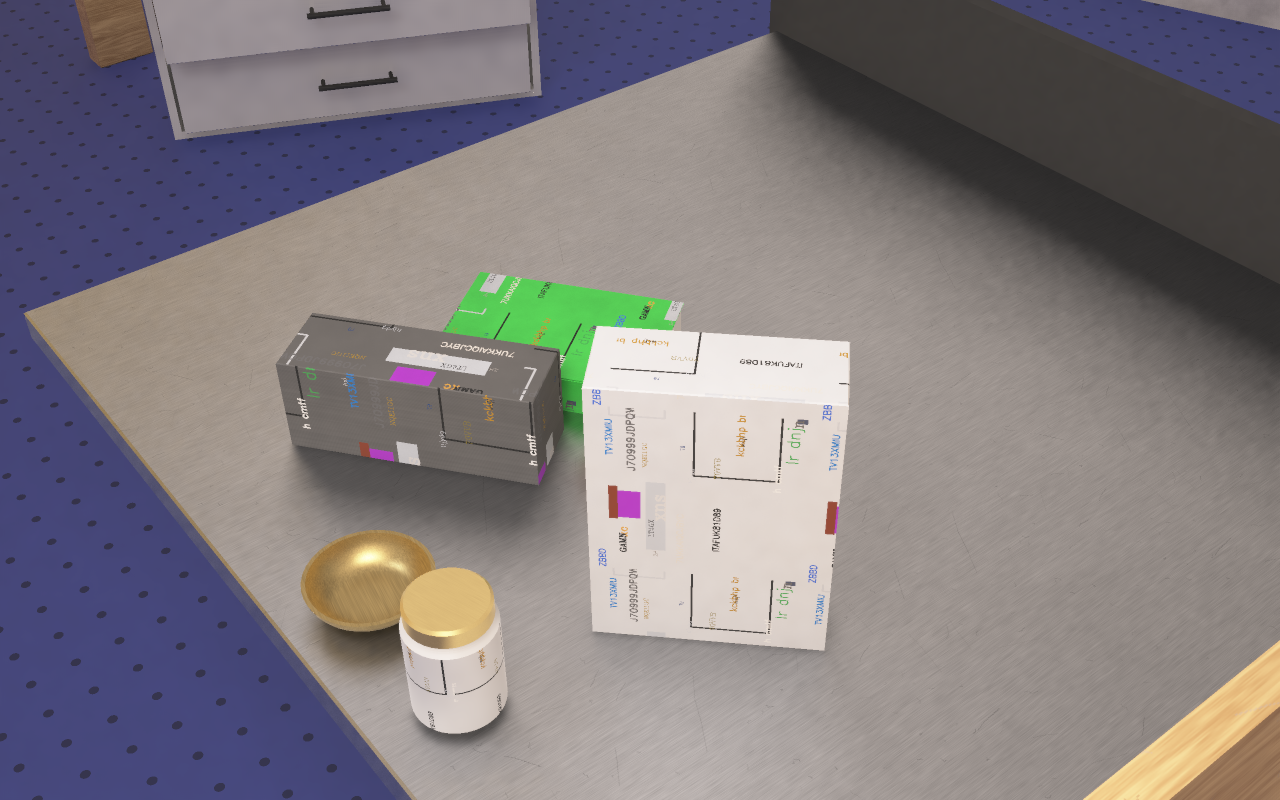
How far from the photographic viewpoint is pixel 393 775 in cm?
92.6

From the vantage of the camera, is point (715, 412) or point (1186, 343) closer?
point (715, 412)

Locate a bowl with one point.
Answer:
(363,578)

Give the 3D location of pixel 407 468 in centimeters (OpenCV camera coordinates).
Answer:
(-17.8, 5.3, 114.6)

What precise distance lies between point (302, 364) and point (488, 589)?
11.56 inches

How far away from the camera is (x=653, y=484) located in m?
0.922

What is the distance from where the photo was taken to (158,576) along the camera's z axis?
195.4 centimetres

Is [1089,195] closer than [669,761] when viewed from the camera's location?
No

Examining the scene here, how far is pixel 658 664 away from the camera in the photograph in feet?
3.252

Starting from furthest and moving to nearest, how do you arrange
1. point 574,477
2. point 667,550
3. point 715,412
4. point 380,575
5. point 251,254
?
point 251,254, point 574,477, point 380,575, point 667,550, point 715,412

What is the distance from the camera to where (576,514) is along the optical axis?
3.623 ft

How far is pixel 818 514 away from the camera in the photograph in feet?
3.022

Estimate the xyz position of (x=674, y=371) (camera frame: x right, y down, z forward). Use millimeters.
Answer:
(21, -17, 891)

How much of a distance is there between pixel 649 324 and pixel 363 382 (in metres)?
0.252

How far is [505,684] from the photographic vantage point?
954 millimetres

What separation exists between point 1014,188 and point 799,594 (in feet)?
2.120

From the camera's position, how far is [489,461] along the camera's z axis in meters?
1.125

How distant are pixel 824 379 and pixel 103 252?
197.6cm
